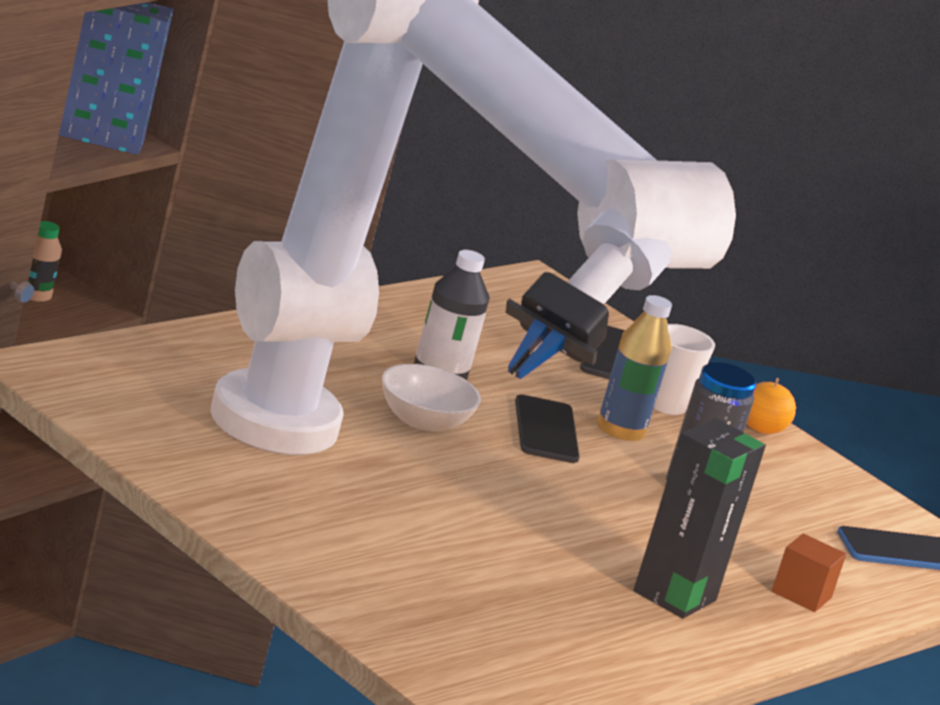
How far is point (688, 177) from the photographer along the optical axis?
3.340m

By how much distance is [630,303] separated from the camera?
20.676ft

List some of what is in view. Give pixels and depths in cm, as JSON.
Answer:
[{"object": "cup", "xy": [682, 367], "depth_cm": 392.7}, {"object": "bowl", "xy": [429, 397], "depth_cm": 381.2}]

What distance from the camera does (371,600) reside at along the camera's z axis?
11.090 feet

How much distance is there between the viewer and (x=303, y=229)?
353.7cm

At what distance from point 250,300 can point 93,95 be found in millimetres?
958

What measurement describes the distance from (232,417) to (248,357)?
0.210 m

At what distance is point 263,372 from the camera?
3617 mm

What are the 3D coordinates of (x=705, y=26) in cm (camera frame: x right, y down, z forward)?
(42.8, -59.2, 606.9)

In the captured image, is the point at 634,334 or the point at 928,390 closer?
the point at 634,334

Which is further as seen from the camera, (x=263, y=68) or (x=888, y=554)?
(x=263, y=68)

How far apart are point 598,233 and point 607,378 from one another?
698 mm

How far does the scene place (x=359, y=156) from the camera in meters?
3.481

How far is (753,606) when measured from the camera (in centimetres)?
357.3

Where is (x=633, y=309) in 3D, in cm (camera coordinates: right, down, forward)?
(30.8, -8.1, 630.9)

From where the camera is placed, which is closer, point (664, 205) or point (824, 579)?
point (664, 205)

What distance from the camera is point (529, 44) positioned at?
604.6cm

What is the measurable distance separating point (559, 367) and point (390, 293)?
236 millimetres
